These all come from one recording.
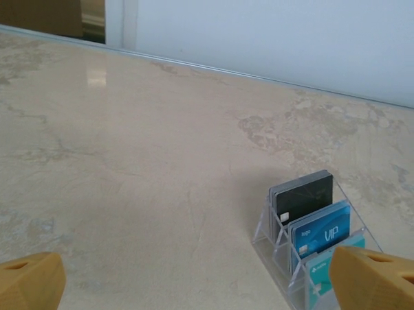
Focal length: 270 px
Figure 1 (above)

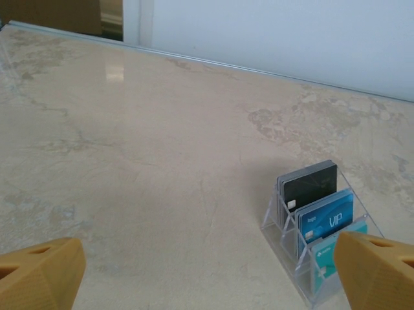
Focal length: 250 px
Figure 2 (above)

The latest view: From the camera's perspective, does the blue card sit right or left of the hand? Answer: Right.
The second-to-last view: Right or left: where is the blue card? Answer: Right.
